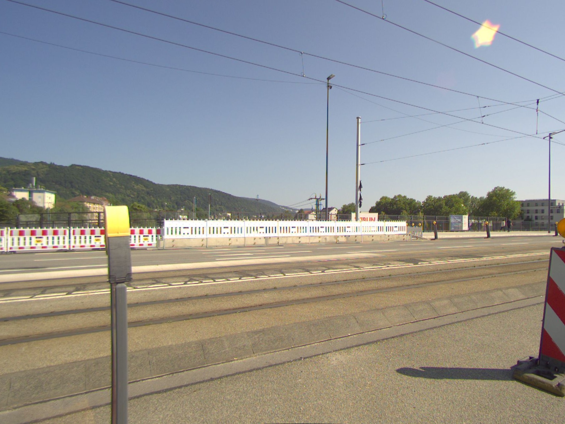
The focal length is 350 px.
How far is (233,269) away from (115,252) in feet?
27.5

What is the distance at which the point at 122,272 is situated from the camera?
804 cm

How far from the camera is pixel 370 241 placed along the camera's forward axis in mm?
21721

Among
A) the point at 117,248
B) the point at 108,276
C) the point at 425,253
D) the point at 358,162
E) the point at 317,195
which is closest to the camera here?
the point at 108,276

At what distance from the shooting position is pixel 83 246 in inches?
704

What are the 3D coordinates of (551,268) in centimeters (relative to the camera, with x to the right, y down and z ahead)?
(259, 52, 320)

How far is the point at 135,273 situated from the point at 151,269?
1.43 feet

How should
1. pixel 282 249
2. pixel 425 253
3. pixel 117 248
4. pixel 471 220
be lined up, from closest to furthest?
pixel 425 253 < pixel 282 249 < pixel 117 248 < pixel 471 220

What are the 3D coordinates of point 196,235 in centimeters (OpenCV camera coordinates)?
(-454, 120, 1885)

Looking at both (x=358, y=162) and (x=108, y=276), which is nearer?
(x=108, y=276)

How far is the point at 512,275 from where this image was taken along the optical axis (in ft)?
24.6

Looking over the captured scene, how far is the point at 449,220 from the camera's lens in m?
40.4

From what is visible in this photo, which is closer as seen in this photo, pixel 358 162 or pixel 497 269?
pixel 497 269

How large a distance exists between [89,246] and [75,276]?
11660 millimetres

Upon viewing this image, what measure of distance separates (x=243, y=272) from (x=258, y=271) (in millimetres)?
394

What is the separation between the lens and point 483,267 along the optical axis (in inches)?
340

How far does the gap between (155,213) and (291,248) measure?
13.6 m

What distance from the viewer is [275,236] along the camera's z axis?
20.9m

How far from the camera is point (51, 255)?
537 inches

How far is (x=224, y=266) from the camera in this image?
9.06 meters

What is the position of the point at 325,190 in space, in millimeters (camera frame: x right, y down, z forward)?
(3404, -1650, 27375)

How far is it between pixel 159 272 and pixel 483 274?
735 cm

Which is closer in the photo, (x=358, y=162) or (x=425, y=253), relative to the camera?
(x=425, y=253)
